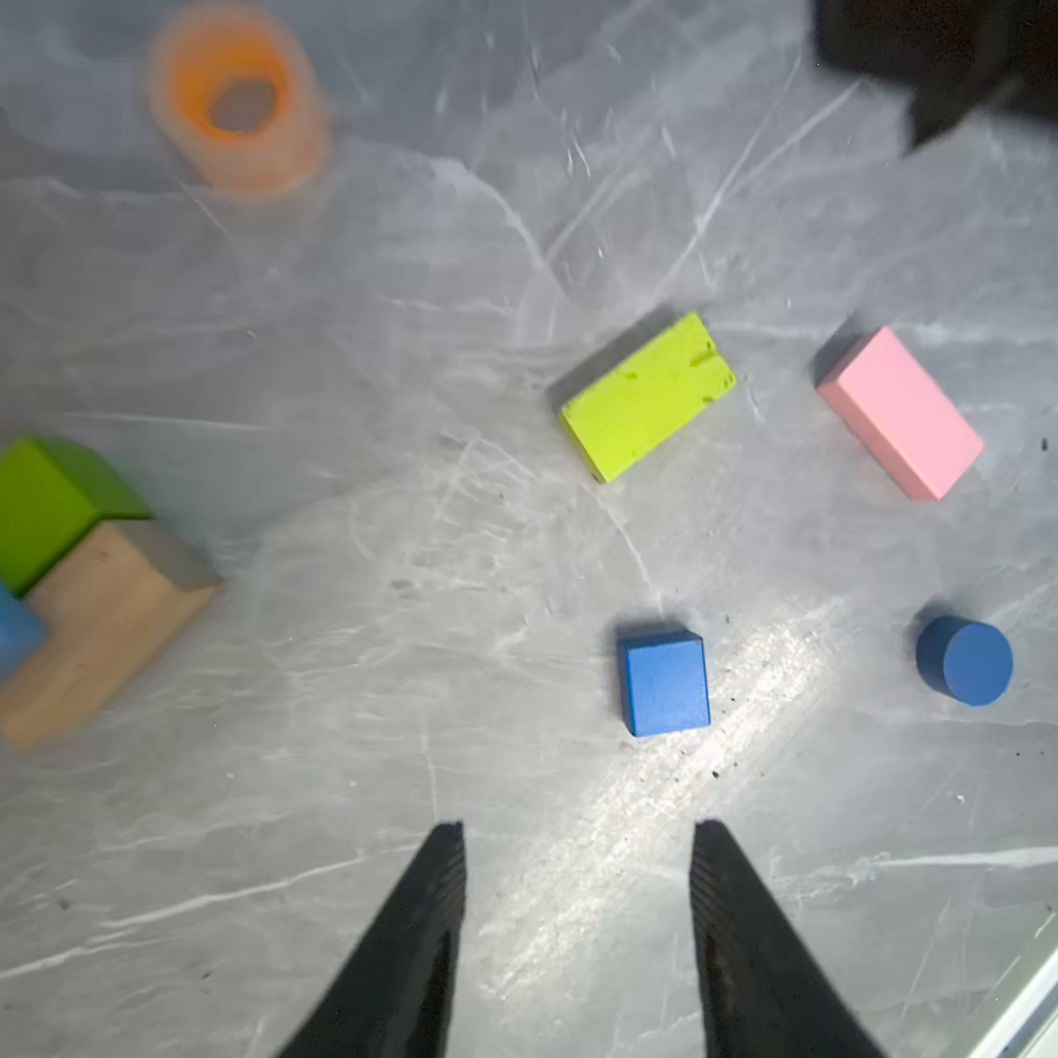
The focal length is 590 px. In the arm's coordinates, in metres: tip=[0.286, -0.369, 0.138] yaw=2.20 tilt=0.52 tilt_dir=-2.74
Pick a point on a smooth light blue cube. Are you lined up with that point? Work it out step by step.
Smooth light blue cube: pixel (667, 703)
Spot straight below the gripper: (529, 679)
Offset right in the picture ≈ 0.048 m
Offset up in the picture ≈ -0.007 m
Picture right, in the arm's axes = (cos(yaw), sin(yaw)) = (cos(2.20), sin(2.20)) = (-0.589, 0.808)
Picture up, in the arm's axes = (-sin(yaw), cos(yaw)) = (-0.808, -0.589)
Move = offset right × picture right + offset up × picture up = 0.048 × (-0.589, 0.808) + (-0.007) × (-0.808, -0.589) = (-0.023, 0.043) m
New position = tip + move = (0.286, -0.369) + (-0.023, 0.043) = (0.263, -0.326) m
Length of the move = √((-0.023)² + 0.043²) = 0.049 m
Lined up (within 0.02 m)? 0.049 ≥ 0.02, so no
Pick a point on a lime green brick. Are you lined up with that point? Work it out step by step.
Lime green brick: pixel (674, 376)
Spot straight below the gripper: (529, 679)
Offset right in the picture ≈ 0.050 m
Offset up in the picture ≈ 0.103 m
Picture right, in the arm's axes = (cos(yaw), sin(yaw)) = (cos(2.20), sin(2.20)) = (-0.589, 0.808)
Picture up, in the arm's axes = (-sin(yaw), cos(yaw)) = (-0.808, -0.589)
Move = offset right × picture right + offset up × picture up = 0.050 × (-0.589, 0.808) + 0.103 × (-0.808, -0.589) = (-0.113, -0.020) m
New position = tip + move = (0.286, -0.369) + (-0.113, -0.020) = (0.173, -0.389) m
Length of the move = √((-0.113)² + (-0.020)²) = 0.115 m
Lined up (within 0.02 m)? 0.115 ≥ 0.02, so no
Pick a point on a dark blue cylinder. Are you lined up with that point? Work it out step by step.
Dark blue cylinder: pixel (962, 648)
Spot straight below the gripper: (529, 679)
Offset right in the picture ≈ 0.166 m
Offset up in the picture ≈ 0.009 m
Picture right, in the arm's axes = (cos(yaw), sin(yaw)) = (cos(2.20), sin(2.20)) = (-0.589, 0.808)
Picture up, in the arm's axes = (-sin(yaw), cos(yaw)) = (-0.808, -0.589)
Move = offset right × picture right + offset up × picture up = 0.166 × (-0.589, 0.808) + 0.009 × (-0.808, -0.589) = (-0.105, 0.129) m
New position = tip + move = (0.286, -0.369) + (-0.105, 0.129) = (0.181, -0.240) m
Length of the move = √((-0.105)² + 0.129²) = 0.166 m
Lined up (within 0.02 m)? 0.166 ≥ 0.02, so no
